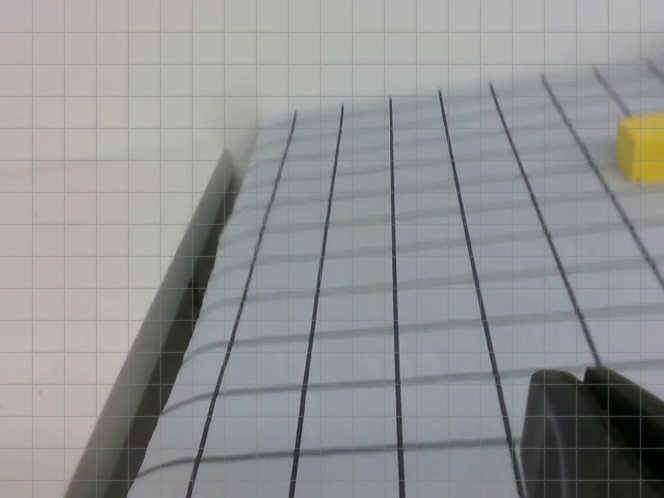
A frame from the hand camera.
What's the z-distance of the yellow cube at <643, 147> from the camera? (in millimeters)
The yellow cube at <643, 147> has a depth from the camera of 448 millimeters.
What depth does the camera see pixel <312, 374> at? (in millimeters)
The distance from the camera to pixel <312, 374> is 351 millimeters.
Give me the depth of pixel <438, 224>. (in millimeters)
Pixel <438, 224> sits 465 millimeters from the camera.
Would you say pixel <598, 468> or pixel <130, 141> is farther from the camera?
In terms of distance to the camera, between pixel <598, 468> and pixel <130, 141> the larger belongs to pixel <130, 141>.
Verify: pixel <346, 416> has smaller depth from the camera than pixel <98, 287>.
yes
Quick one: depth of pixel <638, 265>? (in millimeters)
The photo places pixel <638, 265> at a depth of 388 millimeters.
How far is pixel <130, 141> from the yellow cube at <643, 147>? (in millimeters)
The actual distance between pixel <130, 141> and the yellow cube at <643, 147> is close to 511 millimeters.
